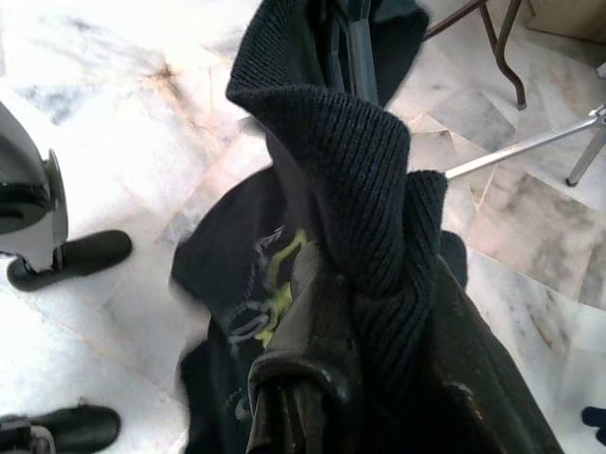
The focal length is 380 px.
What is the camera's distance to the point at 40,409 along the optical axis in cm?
57.6

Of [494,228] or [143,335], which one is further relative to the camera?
[494,228]

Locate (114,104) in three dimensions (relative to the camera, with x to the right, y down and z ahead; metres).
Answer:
(-0.391, -0.245, 0.787)

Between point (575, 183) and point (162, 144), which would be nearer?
point (162, 144)

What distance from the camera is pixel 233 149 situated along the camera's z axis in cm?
82.9

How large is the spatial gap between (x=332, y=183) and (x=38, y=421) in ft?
2.274

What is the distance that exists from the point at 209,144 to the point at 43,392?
529mm

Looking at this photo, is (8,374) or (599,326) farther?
(599,326)

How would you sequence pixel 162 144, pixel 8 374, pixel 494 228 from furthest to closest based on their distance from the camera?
pixel 494 228 > pixel 162 144 > pixel 8 374

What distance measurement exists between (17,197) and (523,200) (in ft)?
3.546

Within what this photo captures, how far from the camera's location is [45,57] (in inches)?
30.91

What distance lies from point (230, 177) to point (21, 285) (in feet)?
1.337

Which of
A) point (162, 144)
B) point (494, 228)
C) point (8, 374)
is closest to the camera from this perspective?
point (8, 374)

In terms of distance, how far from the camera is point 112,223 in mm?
699

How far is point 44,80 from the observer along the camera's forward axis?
2.510ft

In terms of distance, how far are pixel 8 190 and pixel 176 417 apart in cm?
45.3

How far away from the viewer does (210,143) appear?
2.690 ft

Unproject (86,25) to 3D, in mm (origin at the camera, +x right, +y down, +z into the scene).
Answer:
(-477, -437, 838)

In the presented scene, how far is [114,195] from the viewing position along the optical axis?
719mm

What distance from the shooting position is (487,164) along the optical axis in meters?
0.885

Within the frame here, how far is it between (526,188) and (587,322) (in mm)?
364

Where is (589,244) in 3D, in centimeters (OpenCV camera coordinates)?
(77.9, 6.0, 102.5)

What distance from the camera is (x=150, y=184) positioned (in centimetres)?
74.6
